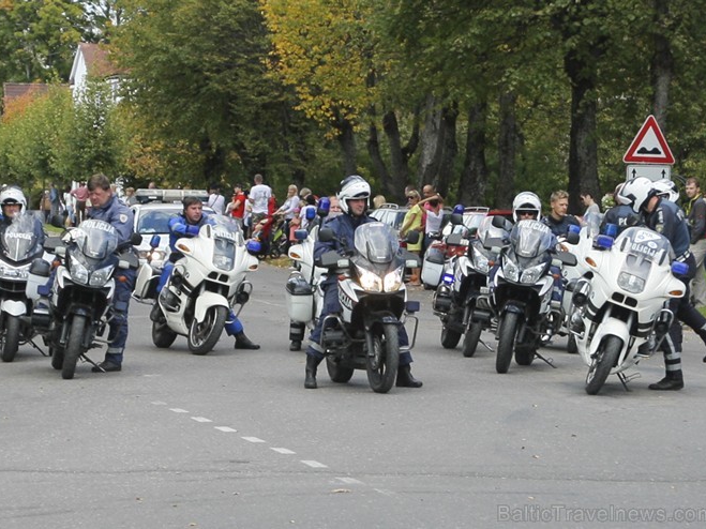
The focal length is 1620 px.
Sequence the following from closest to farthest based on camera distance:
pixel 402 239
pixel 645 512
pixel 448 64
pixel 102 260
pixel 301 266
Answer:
pixel 645 512 < pixel 102 260 < pixel 301 266 < pixel 402 239 < pixel 448 64

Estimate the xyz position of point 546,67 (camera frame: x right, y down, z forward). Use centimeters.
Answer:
(351, -356, 2937)

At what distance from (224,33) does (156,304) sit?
35.0m

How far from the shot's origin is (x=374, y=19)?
32.5 meters

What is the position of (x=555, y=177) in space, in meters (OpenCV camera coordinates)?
(6.24, -2.69, 50.04)

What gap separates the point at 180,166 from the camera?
58.8 m

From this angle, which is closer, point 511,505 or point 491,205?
point 511,505

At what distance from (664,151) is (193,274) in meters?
9.69

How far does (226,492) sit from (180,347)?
345 inches

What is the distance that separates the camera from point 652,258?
12563 mm

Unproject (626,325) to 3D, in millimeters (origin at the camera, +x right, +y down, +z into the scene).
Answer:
(2093, 464, 12445)

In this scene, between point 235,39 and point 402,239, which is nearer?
point 402,239

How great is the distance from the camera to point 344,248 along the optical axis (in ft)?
42.2

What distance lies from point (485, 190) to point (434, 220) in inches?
823

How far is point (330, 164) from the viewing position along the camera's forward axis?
53371mm

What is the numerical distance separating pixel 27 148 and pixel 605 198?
41800 millimetres

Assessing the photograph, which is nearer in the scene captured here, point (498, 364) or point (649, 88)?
point (498, 364)

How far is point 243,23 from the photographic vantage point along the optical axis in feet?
167

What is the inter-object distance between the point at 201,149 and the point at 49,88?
969 inches

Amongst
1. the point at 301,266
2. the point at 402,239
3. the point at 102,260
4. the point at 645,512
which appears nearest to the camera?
the point at 645,512

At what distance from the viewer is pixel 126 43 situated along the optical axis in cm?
5404

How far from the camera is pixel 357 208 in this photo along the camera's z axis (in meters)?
13.0

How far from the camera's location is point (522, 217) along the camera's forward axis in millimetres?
15261
